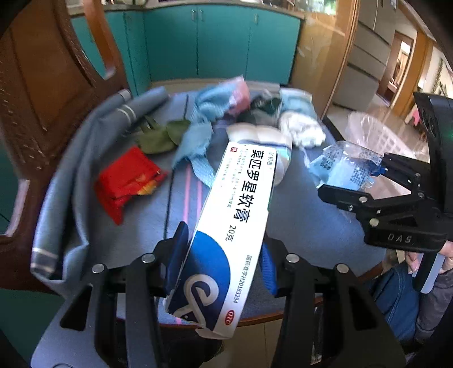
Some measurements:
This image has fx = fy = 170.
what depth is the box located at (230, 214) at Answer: 10.5 centimeters.
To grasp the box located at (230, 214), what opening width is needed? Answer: 4.1 centimeters.
